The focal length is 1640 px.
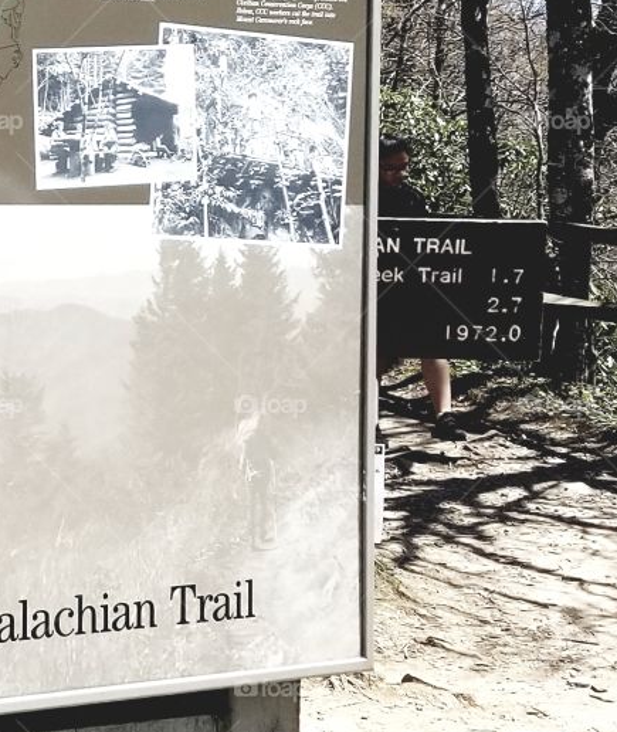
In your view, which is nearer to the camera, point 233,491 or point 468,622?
point 233,491

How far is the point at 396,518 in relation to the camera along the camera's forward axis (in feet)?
29.9

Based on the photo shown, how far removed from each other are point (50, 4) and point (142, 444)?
769mm

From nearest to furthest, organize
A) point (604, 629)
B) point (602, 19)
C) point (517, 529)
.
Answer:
1. point (604, 629)
2. point (517, 529)
3. point (602, 19)

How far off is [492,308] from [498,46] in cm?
2262

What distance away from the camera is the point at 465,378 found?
42.0ft

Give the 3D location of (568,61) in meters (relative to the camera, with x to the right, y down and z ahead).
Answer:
(2.19, -2.56, 13.69)

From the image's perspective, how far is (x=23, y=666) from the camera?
111 inches

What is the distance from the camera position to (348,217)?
9.85 ft

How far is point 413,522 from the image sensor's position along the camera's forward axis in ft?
29.8

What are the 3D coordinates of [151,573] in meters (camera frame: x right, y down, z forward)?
(-0.28, 0.36, 2.89)

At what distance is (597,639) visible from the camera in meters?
7.37

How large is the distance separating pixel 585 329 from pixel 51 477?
10250 mm

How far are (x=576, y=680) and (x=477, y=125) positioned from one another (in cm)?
1057

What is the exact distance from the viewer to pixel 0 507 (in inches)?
108

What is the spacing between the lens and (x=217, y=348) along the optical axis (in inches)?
114

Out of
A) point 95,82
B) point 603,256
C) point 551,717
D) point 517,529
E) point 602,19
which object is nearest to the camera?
point 95,82

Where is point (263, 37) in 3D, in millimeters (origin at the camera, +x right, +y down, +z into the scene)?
(-80, -585, 2881)

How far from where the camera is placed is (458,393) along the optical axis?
12.4m

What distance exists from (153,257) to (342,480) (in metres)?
0.56

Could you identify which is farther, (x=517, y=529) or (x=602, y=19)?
(x=602, y=19)

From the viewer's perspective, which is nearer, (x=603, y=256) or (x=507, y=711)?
(x=507, y=711)

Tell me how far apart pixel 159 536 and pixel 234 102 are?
0.77 metres
